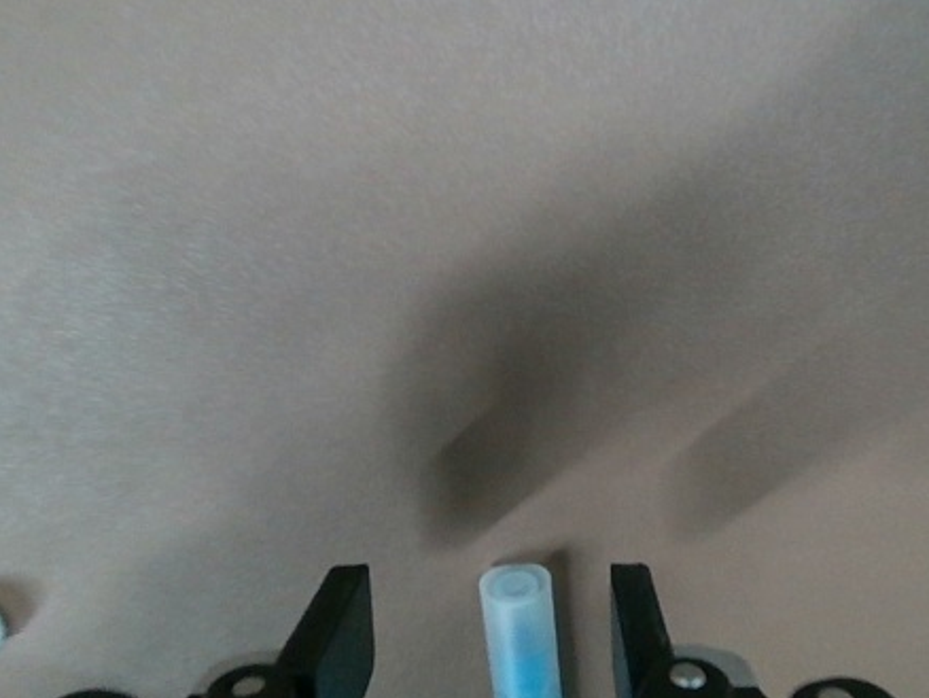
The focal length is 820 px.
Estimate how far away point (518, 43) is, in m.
0.149
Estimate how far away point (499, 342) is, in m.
0.165
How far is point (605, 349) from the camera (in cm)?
16.6
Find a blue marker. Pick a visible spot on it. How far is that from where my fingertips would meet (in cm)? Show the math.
Where the fingertips would meet: pixel (489, 605), depth ≈ 16.4 cm
Blue marker: pixel (527, 686), depth ≈ 18.1 cm
Ahead = object depth − fingertip depth = 18.1 − 16.4 = 1.7 cm
Right of the fingertips ≈ 0.7 cm
Down from the fingertips ≈ 2.4 cm
Distance = √(ahead² + right² + down²) = √(1.7² + 0.7² + 2.4²) = 3.0 cm
